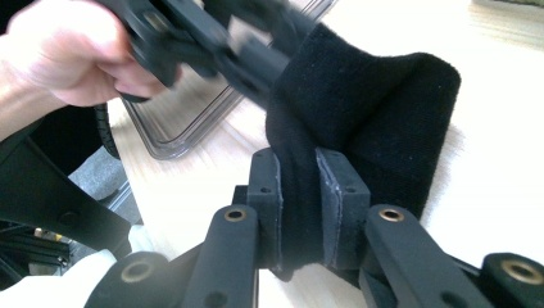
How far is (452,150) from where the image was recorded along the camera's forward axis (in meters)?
0.117

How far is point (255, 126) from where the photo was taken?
179 mm

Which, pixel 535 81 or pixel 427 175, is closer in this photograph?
pixel 427 175

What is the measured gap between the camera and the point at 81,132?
1.313 meters

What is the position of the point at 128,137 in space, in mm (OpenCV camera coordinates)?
(-125, -13, 244)

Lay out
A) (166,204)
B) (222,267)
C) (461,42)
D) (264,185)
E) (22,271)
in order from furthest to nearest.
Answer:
(22,271), (166,204), (461,42), (264,185), (222,267)

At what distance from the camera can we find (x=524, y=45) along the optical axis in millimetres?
124

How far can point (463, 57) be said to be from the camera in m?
0.135

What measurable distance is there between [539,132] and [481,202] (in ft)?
0.115

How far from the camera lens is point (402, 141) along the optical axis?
8.9cm

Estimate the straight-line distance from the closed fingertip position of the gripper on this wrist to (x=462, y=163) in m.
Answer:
0.069

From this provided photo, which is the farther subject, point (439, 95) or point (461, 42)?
point (461, 42)

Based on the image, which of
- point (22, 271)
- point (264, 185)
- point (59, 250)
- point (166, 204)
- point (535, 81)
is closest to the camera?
point (264, 185)

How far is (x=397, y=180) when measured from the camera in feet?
0.290

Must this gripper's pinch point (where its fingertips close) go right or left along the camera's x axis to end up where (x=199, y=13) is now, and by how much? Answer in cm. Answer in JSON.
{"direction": "left", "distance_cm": 3.6}

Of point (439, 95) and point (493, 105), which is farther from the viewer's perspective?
point (493, 105)

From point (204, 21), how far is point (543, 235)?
0.140m

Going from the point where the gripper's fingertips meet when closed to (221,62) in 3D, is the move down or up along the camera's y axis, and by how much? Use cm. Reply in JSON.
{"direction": "up", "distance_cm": 3.8}

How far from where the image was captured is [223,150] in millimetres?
182

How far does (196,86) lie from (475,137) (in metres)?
0.194

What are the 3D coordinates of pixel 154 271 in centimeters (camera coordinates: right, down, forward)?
(-2.3, 2.4, 5.5)

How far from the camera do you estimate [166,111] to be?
23.7 centimetres

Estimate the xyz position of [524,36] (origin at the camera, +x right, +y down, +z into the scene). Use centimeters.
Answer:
(11.5, -5.3, 12.6)

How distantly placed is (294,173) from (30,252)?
1527 mm

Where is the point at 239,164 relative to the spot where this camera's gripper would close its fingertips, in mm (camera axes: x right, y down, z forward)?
(-28, 1, 58)

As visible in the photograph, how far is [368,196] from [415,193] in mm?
27

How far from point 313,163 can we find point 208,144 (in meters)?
0.115
